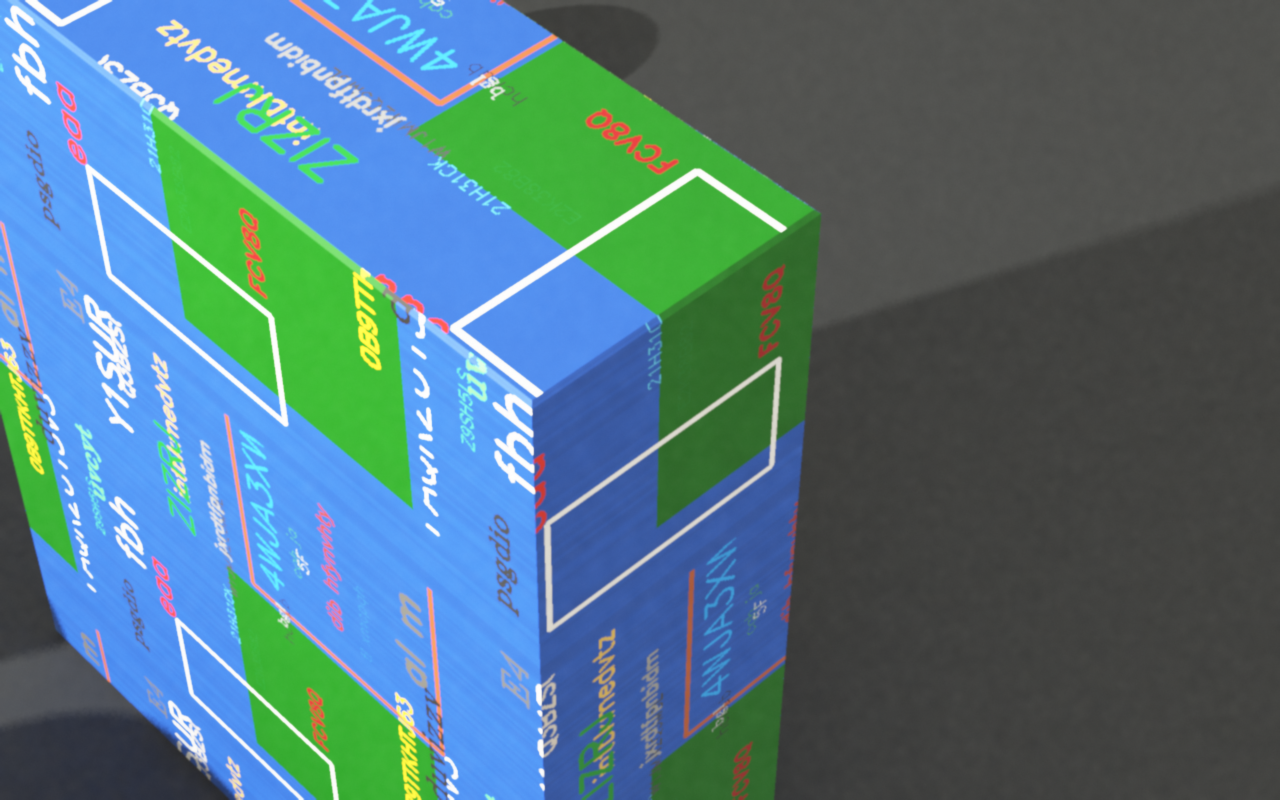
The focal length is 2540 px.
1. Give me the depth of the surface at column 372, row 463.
16.0 inches
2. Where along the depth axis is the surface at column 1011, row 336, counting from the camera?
25.8 inches
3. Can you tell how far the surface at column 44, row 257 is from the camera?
18.4 inches
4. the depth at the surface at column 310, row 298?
15.4 inches
